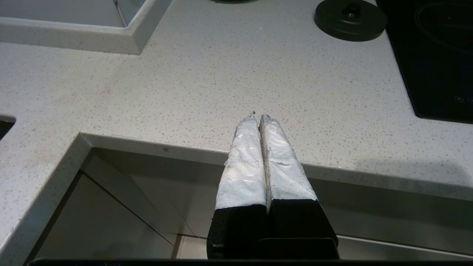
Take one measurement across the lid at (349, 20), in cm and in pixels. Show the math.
True size ≈ 14.2 cm
Endpoints: (315, 20), (386, 20)
Size in the image = 386 − 315 = 71 px
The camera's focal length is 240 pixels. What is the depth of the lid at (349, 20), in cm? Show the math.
Distance = focal length × true size ÷ size in the image = 240 × 14.2 ÷ 71 = 48.0 cm
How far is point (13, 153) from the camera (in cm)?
32.8
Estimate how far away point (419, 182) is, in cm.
30.9
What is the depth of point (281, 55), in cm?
43.8
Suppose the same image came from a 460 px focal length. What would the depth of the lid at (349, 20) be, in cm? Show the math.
Distance = focal length × true size ÷ size in the image = 460 × 14.2 ÷ 71 = 92.0 cm
